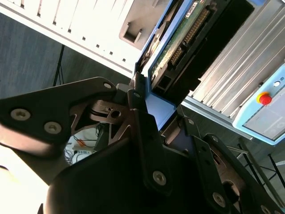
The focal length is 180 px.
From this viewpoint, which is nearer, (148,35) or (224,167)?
(224,167)

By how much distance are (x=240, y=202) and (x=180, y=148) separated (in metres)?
0.040

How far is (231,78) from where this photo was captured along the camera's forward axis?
0.523m

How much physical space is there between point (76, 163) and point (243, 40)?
1.756ft

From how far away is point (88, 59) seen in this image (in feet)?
4.299

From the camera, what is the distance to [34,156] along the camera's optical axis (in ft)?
0.218

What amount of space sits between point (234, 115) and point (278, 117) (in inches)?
5.09

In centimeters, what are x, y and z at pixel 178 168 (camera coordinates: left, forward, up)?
(-1.7, 8.3, -3.0)

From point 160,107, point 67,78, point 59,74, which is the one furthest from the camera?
point 67,78

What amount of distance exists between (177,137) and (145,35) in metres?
0.390

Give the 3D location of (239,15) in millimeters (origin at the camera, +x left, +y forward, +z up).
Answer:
(-55, 98, 50)

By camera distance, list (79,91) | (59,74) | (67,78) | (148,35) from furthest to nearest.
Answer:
(67,78)
(59,74)
(148,35)
(79,91)

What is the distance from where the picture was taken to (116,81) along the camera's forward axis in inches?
55.16

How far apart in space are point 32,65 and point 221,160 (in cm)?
155.7

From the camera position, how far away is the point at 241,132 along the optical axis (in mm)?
619

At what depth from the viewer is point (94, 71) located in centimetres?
135.9

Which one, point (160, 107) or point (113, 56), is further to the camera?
point (113, 56)

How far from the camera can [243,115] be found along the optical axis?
53.8cm

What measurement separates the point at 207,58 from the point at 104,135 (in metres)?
1.224

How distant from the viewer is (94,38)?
0.468 m

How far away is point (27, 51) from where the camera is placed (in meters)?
1.286

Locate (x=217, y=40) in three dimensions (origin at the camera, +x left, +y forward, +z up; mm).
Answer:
(-45, 105, 39)
